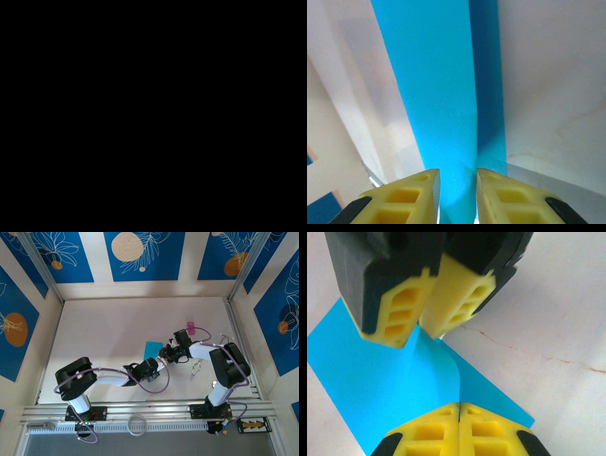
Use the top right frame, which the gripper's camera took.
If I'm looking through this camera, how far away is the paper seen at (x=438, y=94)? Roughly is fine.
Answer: Approximately 12 centimetres.
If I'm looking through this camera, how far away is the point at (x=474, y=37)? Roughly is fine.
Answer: Approximately 8 centimetres.
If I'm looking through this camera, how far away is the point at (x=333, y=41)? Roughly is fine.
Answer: Approximately 27 centimetres.
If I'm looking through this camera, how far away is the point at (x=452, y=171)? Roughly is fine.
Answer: Approximately 14 centimetres.
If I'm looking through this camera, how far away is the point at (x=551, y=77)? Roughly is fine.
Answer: Approximately 7 centimetres.
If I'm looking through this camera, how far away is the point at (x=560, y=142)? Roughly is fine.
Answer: Approximately 7 centimetres.
